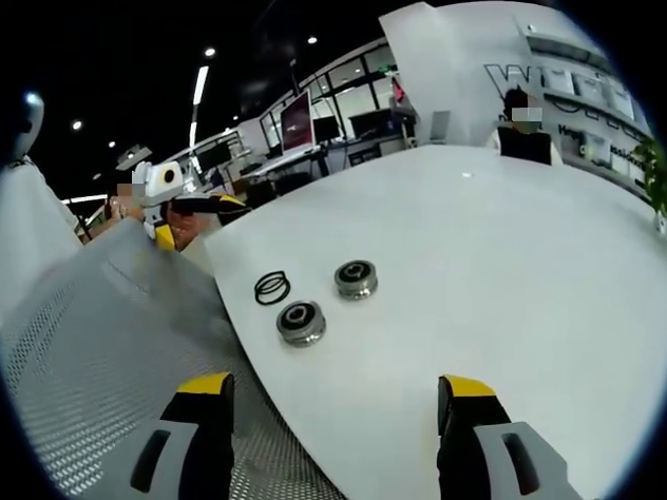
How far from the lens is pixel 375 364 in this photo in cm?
14.3

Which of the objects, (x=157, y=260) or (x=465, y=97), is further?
(x=465, y=97)

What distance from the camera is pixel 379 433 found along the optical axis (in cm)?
9.8

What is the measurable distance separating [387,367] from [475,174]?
20.95 inches

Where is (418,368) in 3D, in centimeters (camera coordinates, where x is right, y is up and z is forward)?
(5.9, -8.1, 12.9)

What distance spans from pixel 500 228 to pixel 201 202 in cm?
45.5

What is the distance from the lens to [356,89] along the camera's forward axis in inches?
121.54

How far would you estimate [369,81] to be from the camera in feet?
9.339

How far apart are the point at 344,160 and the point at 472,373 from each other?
2.222 meters

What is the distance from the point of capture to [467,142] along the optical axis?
177.7cm

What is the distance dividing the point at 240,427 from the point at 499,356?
0.187 meters

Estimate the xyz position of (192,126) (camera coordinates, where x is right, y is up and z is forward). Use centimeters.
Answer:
(-284.5, 259.0, 335.4)

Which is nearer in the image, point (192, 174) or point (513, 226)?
point (513, 226)

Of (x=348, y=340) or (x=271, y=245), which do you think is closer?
(x=348, y=340)

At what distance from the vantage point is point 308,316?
175 millimetres

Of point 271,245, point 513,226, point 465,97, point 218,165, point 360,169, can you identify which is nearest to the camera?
point 513,226

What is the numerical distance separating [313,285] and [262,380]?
119 millimetres

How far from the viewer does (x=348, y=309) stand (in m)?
0.199

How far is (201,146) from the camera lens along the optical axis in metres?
4.344

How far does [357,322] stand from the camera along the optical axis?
0.183 meters

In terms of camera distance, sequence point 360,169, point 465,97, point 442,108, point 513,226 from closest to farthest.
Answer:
point 513,226 → point 360,169 → point 465,97 → point 442,108

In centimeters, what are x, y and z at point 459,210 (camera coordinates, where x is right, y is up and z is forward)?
(19.9, 6.6, 31.0)

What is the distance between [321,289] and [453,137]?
7.729 feet
